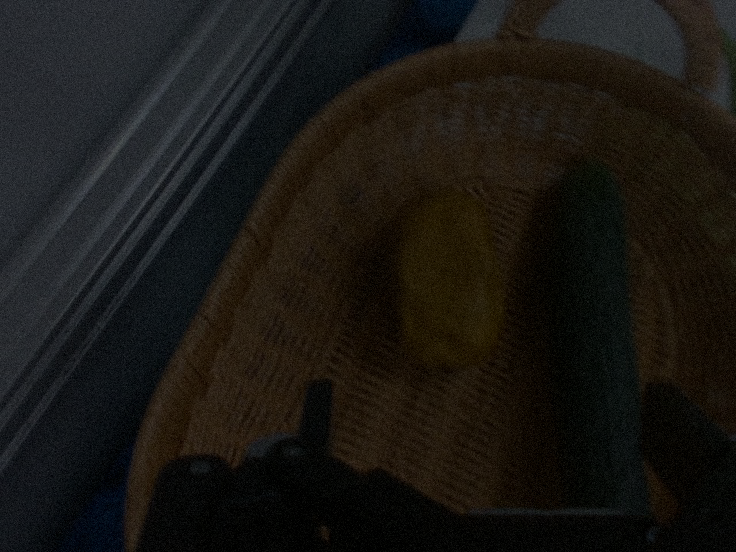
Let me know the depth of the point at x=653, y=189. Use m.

Approx. 0.38 m.

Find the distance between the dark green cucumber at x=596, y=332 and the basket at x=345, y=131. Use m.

Approx. 0.16 m.

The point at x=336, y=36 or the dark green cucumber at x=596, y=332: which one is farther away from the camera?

The point at x=336, y=36.

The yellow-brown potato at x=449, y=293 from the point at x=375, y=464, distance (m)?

Approx. 0.09 m.

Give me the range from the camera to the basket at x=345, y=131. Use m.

Approx. 0.36 m.

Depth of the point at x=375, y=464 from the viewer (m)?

Approx. 0.35 m.

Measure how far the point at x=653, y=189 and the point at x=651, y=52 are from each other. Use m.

Approx. 0.07 m.

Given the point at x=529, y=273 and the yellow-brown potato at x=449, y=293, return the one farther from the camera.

The point at x=529, y=273.

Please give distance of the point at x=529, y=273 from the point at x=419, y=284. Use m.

Approx. 0.09 m.

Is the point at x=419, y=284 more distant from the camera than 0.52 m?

Nope.

